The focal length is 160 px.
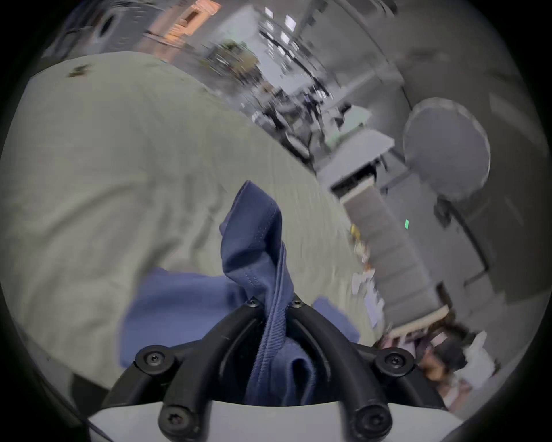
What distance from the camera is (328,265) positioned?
0.577m

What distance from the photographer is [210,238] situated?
27.2 cm

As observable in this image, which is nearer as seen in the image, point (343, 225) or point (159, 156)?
point (159, 156)

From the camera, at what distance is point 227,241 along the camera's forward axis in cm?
10.3

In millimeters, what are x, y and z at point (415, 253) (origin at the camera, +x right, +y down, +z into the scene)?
(853, 191, 755)

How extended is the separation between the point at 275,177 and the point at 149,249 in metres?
0.548

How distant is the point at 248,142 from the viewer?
2.167 feet

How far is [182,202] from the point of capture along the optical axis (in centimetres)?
26.1

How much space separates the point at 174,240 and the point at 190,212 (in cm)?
6.6

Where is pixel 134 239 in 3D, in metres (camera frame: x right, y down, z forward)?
(-0.192, 0.024, 0.168)

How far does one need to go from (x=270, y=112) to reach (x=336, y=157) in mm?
1855

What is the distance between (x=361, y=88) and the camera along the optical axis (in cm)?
395.4

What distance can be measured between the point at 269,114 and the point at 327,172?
1911 mm

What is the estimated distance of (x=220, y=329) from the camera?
0.207ft

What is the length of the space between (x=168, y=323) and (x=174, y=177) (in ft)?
0.836

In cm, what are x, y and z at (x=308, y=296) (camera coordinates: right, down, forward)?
(8.1, 19.2, 38.8)

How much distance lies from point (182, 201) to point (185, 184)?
0.141 feet

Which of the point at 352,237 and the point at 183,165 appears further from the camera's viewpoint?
the point at 352,237

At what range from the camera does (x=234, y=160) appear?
1.566 feet

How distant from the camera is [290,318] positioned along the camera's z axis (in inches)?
3.04

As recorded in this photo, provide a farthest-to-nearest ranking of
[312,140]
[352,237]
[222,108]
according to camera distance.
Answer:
[312,140] → [352,237] → [222,108]

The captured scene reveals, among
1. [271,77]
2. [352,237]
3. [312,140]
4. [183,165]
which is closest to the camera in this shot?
[183,165]
